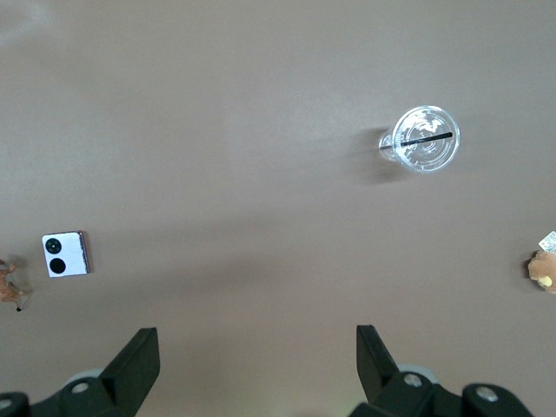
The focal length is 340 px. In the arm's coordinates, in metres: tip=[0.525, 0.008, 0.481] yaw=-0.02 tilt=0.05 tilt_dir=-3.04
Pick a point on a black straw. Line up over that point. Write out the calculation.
Black straw: pixel (425, 140)
Going straight down, the gripper lands at: (283, 210)
Gap right in the image: about 0.209 m
Gap up in the image: about 0.118 m
Image right, in the arm's axes = (cos(yaw), sin(yaw)) = (cos(-0.02), sin(-0.02)) = (1.000, -0.020)
Image up, in the arm's axes = (-sin(yaw), cos(yaw)) = (0.020, 1.000)
Move = gap right * image right + gap up * image up = 0.209 * (1.000, -0.020) + 0.118 * (0.020, 1.000) = (0.211, 0.114) m
Target = tip + move = (0.525, 0.008) + (0.211, 0.114) = (0.736, 0.122) m
Distance to move = sqrt(0.211^2 + 0.114^2) = 0.240 m
Already lined up (within 0.02 m)? 0.240 >= 0.02, so no
